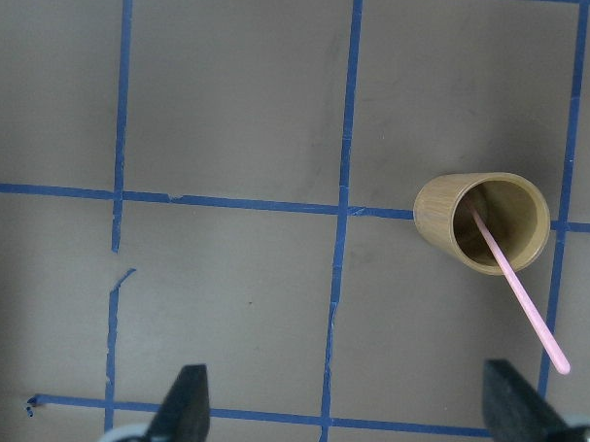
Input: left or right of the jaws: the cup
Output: right
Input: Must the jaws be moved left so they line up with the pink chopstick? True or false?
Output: false
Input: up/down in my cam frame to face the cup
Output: up
